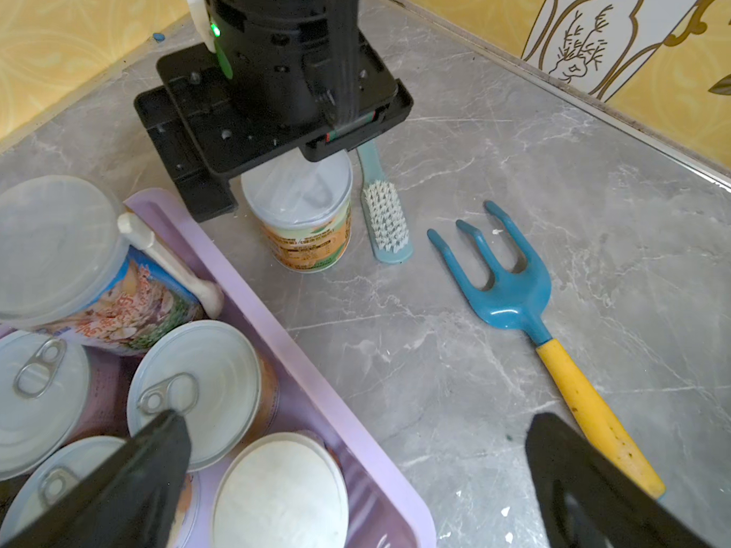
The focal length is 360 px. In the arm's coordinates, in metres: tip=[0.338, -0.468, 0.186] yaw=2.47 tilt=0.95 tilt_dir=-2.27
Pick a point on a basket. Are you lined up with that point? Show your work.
Basket: at (404, 527)
Spot straight below the gripper: (345, 430)
Offset right in the image ≈ 0.030 m
Offset up in the image ≈ -0.040 m
Image right, in the arm's axes = (cos(yaw), sin(yaw)) = (cos(2.47), sin(2.47)) = (-0.783, 0.622)
Image up, in the arm's axes = (-sin(yaw), cos(yaw)) = (-0.622, -0.783)
Move = offset right × image right + offset up × image up = 0.030 × (-0.783, 0.622) + (-0.040) × (-0.622, -0.783) = (0.001, 0.050) m
Goal = tip + move = (0.338, -0.468) + (0.001, 0.050) = (0.339, -0.418) m
Length of the move = √(0.001² + 0.050²) = 0.050 m
Lined up (within 0.02 m)? 0.050 ≥ 0.02, so no
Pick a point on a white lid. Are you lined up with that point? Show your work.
White lid: at (4, 429)
Spot straight below the gripper: (345, 430)
Offset right in the image ≈ -0.188 m
Offset up in the image ≈ 0.002 m
Image right, in the arm's axes = (cos(yaw), sin(yaw)) = (cos(2.47), sin(2.47)) = (-0.783, 0.622)
Image up, in the arm's axes = (-sin(yaw), cos(yaw)) = (-0.622, -0.783)
Move = offset right × image right + offset up × image up = -0.188 × (-0.783, 0.622) + 0.002 × (-0.622, -0.783) = (0.146, -0.119) m
Goal = tip + move = (0.338, -0.468) + (0.146, -0.119) = (0.484, -0.587) m
Length of the move = √(0.146² + (-0.119)²) = 0.188 m
Lined up (within 0.02 m)? 0.188 ≥ 0.02, so no
